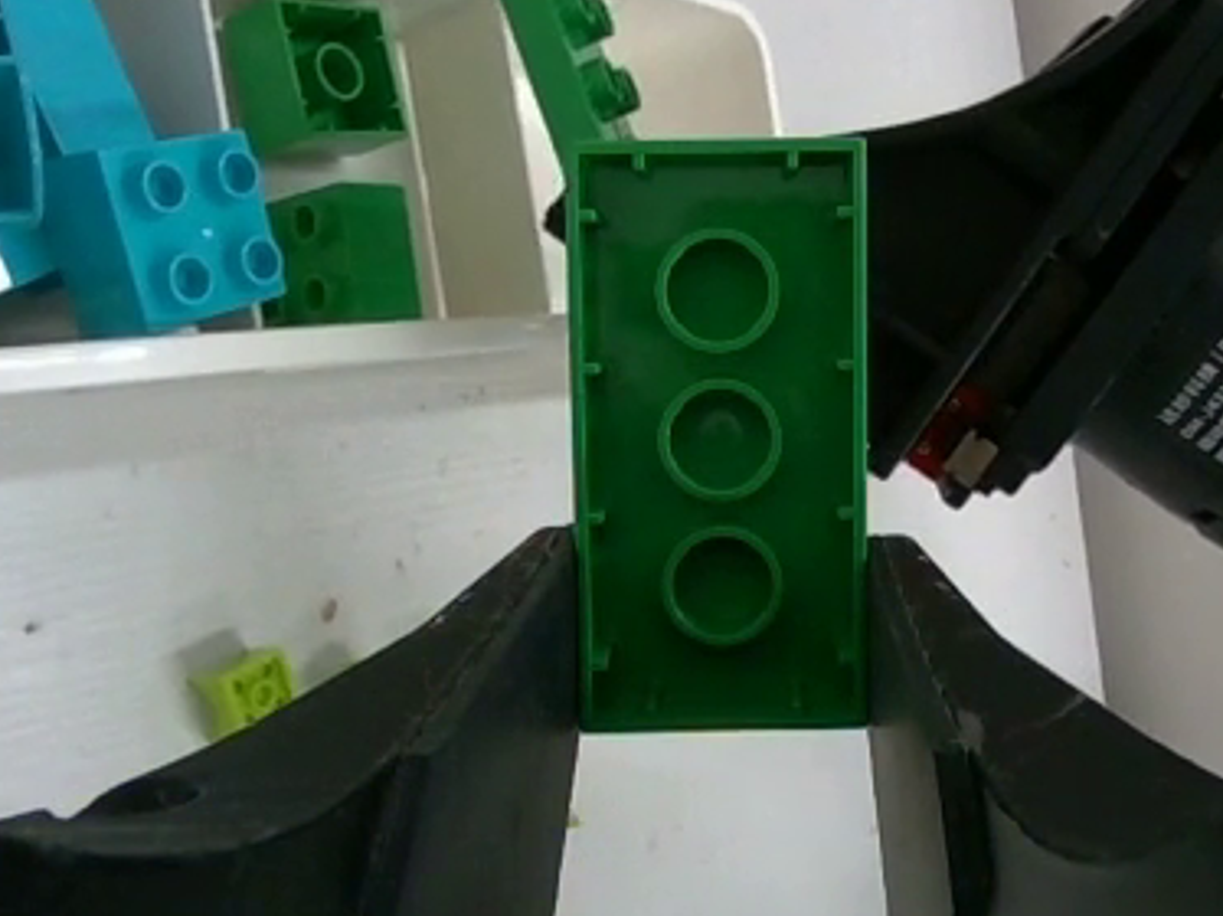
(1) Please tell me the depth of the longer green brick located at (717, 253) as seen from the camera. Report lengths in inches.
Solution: 5.4
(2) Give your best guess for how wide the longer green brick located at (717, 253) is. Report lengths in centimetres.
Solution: 3.1
